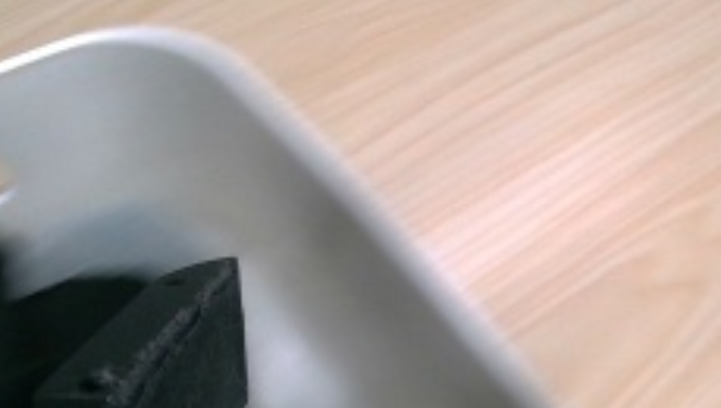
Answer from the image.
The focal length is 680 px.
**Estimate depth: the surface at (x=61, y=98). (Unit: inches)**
About 8.1 in from the camera.

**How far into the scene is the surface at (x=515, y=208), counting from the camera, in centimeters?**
Roughly 27.7 cm.

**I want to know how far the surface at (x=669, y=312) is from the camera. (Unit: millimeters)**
Somewhere near 253 mm.

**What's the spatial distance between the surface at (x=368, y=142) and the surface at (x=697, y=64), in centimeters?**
About 16.8 cm.

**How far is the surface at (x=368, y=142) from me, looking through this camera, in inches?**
11.6 in.

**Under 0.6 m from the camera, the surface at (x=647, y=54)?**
Yes

